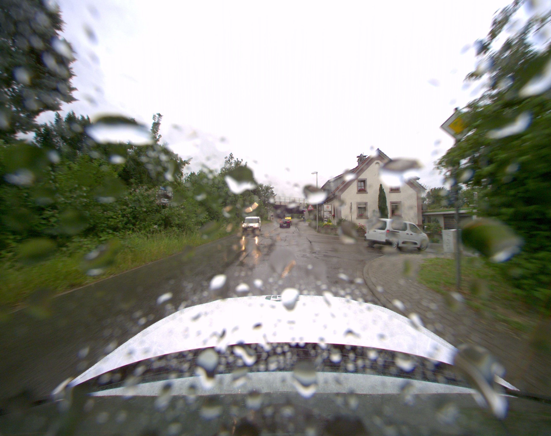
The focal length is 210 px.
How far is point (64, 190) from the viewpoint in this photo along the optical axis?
6623 mm

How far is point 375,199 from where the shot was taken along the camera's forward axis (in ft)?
75.2

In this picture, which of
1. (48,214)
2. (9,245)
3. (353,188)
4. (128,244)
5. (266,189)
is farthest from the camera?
(266,189)

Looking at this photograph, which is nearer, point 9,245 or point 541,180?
point 541,180

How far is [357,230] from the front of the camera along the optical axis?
66.4 ft

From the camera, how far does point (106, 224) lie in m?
7.40

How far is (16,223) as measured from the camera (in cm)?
518

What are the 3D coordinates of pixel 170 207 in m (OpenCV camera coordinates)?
(-6.10, -0.52, 11.57)

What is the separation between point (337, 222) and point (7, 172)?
21.8m

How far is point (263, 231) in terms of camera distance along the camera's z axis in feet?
75.2

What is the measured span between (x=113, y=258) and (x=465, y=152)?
8.85 metres

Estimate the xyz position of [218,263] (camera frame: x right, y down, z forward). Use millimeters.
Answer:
(-2050, 1543, 6992)

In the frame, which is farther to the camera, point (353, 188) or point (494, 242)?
point (353, 188)

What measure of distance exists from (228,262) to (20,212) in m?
5.46

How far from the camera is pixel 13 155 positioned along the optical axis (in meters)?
5.10

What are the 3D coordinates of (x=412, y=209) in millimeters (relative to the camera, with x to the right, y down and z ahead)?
(14643, -751, 22591)

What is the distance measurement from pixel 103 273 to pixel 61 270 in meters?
0.90

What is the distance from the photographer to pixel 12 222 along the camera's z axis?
5.07m

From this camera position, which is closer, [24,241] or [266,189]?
[24,241]

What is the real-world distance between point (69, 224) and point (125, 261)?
178 cm

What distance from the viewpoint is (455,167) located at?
10.8ft

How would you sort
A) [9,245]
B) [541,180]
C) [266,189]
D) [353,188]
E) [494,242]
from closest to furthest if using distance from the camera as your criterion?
[541,180] → [494,242] → [9,245] → [353,188] → [266,189]

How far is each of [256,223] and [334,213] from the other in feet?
32.7
